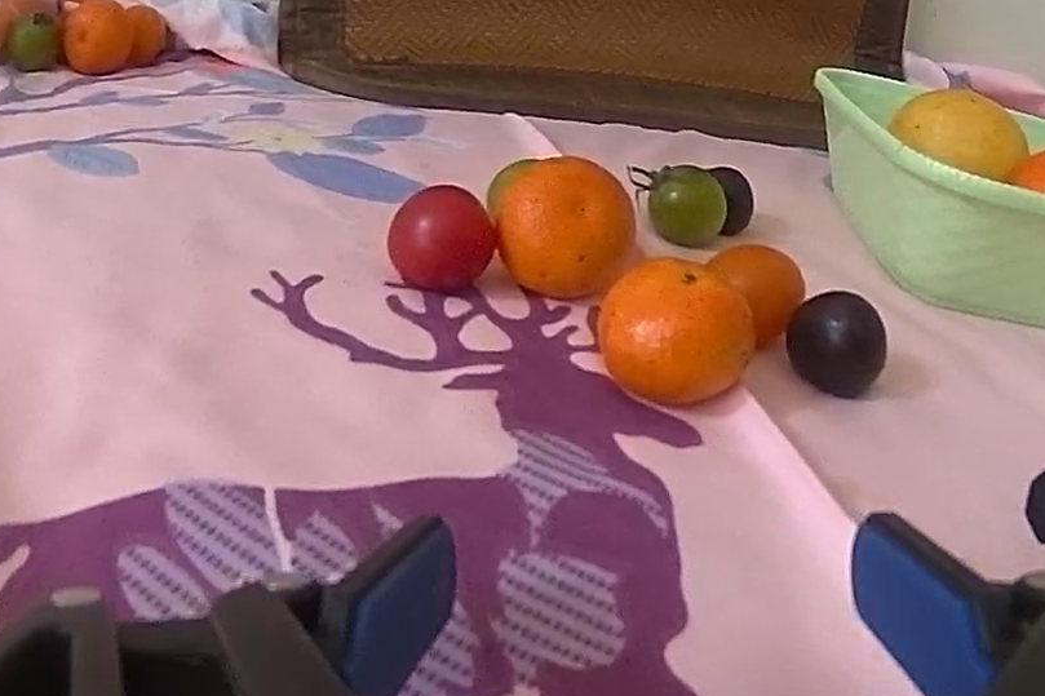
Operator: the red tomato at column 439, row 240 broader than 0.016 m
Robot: yes
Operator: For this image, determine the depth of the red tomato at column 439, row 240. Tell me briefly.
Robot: About 0.263 m from the camera.
